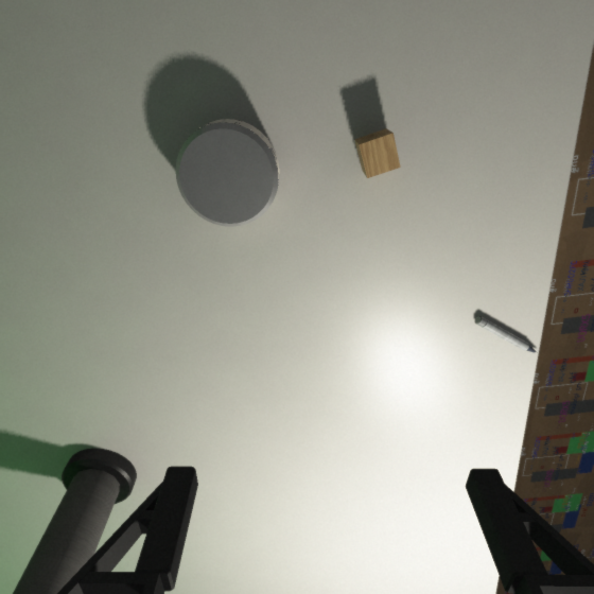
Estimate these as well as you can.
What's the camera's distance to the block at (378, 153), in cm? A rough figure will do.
35

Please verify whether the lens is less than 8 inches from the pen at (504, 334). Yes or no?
no

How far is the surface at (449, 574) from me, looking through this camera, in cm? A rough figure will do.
69

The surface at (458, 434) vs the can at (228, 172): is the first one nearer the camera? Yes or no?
no

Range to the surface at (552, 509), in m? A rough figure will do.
1.79

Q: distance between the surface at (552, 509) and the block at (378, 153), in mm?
2043

